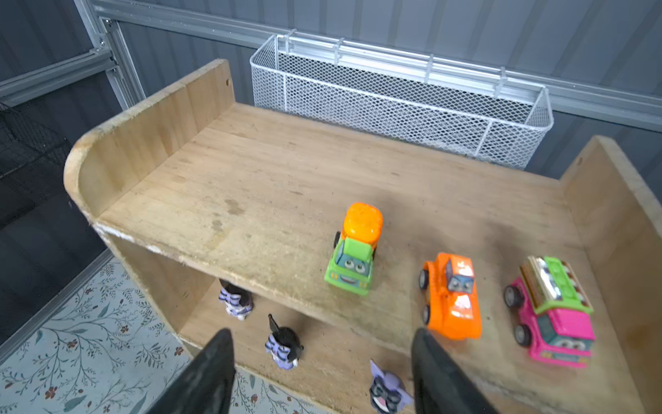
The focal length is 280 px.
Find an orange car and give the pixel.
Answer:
[453,296]

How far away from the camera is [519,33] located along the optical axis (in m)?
0.36

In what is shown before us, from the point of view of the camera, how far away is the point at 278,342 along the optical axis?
12.63 inches

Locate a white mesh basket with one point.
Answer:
(400, 109)

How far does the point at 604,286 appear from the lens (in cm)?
20.2

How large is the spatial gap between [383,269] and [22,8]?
2.384 feet

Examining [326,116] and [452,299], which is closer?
[452,299]

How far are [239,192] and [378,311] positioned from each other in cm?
14.8

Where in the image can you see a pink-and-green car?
(551, 313)

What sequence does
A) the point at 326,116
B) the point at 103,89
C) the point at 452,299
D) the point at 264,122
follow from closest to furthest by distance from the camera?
the point at 452,299 < the point at 264,122 < the point at 326,116 < the point at 103,89

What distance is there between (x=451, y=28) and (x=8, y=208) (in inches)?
27.59

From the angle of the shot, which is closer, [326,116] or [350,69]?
[326,116]

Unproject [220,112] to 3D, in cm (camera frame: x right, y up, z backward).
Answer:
(-13.4, 10.8, -32.6)

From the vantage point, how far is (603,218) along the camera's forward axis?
216mm

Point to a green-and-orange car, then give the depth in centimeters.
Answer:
(352,249), 17.9 centimeters

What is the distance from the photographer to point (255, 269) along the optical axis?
200 mm

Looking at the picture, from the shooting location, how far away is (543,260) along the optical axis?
0.584 ft

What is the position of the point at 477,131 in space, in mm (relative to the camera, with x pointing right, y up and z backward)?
(172, 85, -329)

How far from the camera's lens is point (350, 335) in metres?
0.39

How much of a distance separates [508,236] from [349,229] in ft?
0.46

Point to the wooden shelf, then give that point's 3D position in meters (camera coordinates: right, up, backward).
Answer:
(284, 183), at (-0.044, 0.021, -0.258)

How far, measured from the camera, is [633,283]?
18.2 centimetres
